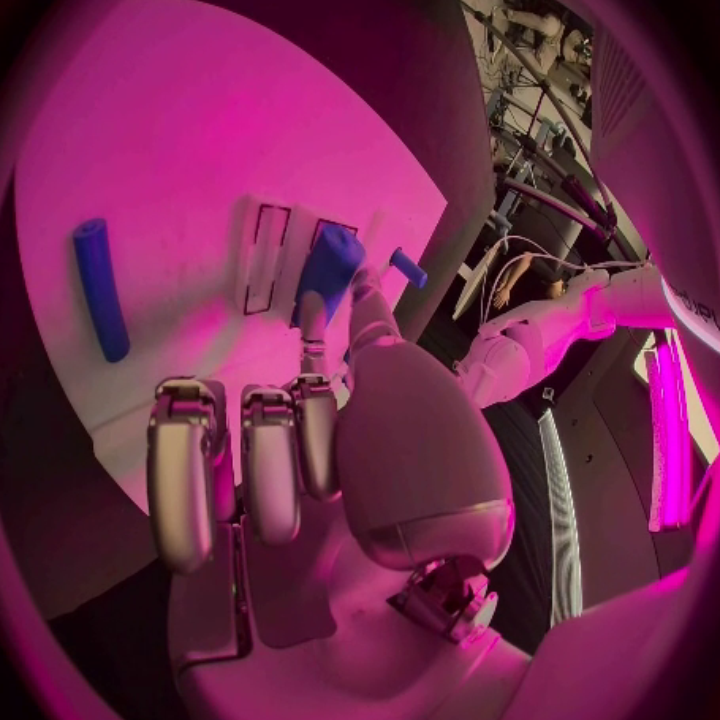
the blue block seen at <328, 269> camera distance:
122 mm
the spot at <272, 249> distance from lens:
111 mm
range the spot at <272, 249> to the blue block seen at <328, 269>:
34 mm
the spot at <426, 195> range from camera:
219 mm
